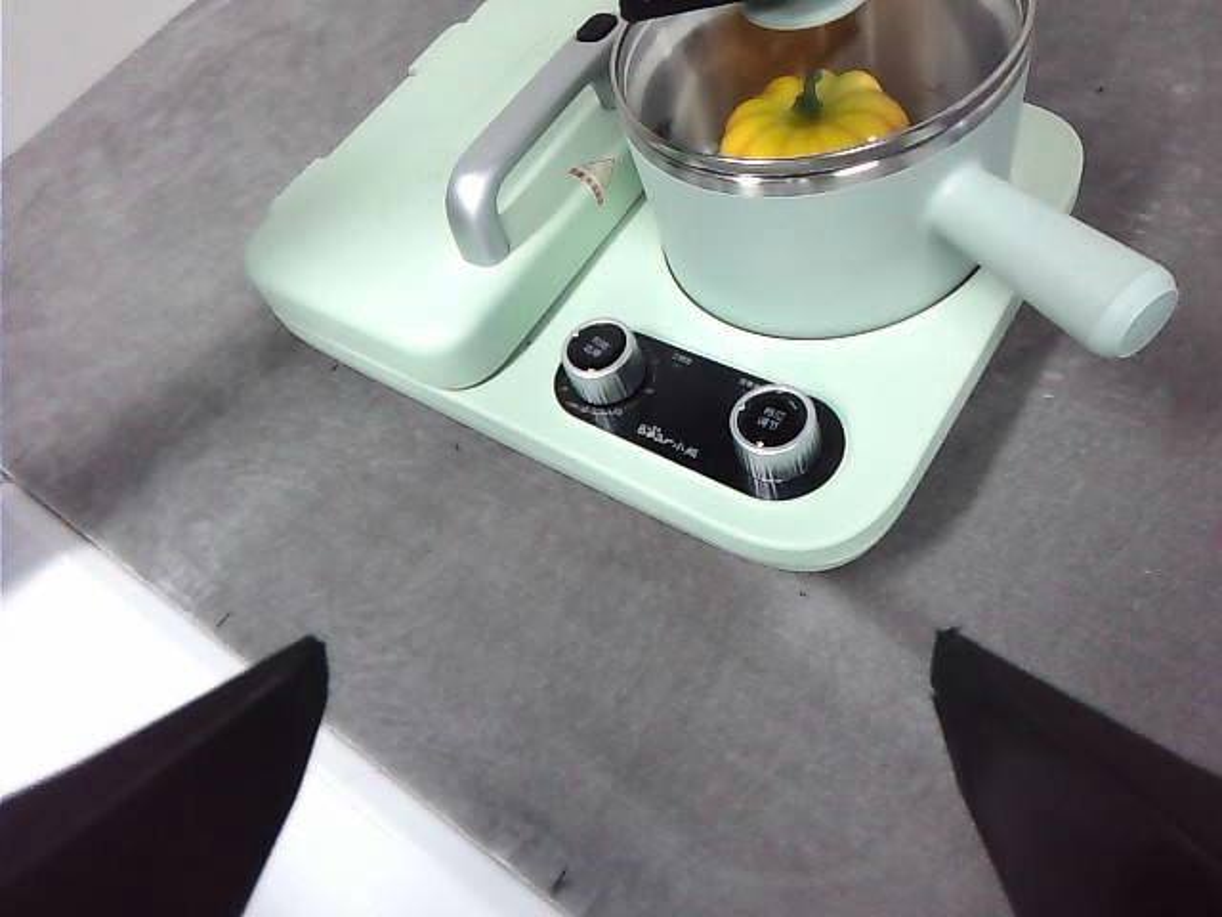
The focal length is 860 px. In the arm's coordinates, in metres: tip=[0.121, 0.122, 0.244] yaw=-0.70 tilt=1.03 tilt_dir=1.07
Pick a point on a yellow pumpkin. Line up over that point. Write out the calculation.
Yellow pumpkin: pixel (825, 113)
Spot straight below the gripper: (828, 913)
Offset right in the picture: about 0.049 m
Offset up in the picture: about 0.278 m
Picture right, in the arm's axes = (cos(yaw), sin(yaw)) = (cos(-0.70), sin(-0.70)) = (0.765, -0.644)
Picture up, in the arm's axes = (-sin(yaw), cos(yaw)) = (0.644, 0.765)
Move = offset right * picture right + offset up * picture up = 0.049 * (0.765, -0.644) + 0.278 * (0.644, 0.765) = (0.217, 0.181) m
Goal = tip + move = (0.121, 0.122) + (0.217, 0.181) = (0.338, 0.303) m
Distance to move = sqrt(0.217^2 + 0.181^2) = 0.283 m
Lined up to begin with (within 0.02 m)? 0.283 >= 0.02, so no
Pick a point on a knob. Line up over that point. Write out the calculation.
Knob: pixel (604, 362)
Spot straight below the gripper: (828, 913)
Offset right in the picture: about -0.057 m
Offset up in the picture: about 0.196 m
Picture right, in the arm's axes = (cos(yaw), sin(yaw)) = (cos(-0.70), sin(-0.70)) = (0.765, -0.644)
Picture up, in the arm's axes = (-sin(yaw), cos(yaw)) = (0.644, 0.765)
Move = offset right * picture right + offset up * picture up = -0.057 * (0.765, -0.644) + 0.196 * (0.644, 0.765) = (0.083, 0.187) m
Goal = tip + move = (0.121, 0.122) + (0.083, 0.187) = (0.204, 0.309) m
Distance to move = sqrt(0.083^2 + 0.187^2) = 0.205 m
Lined up to begin with (within 0.02 m)? 0.205 >= 0.02, so no
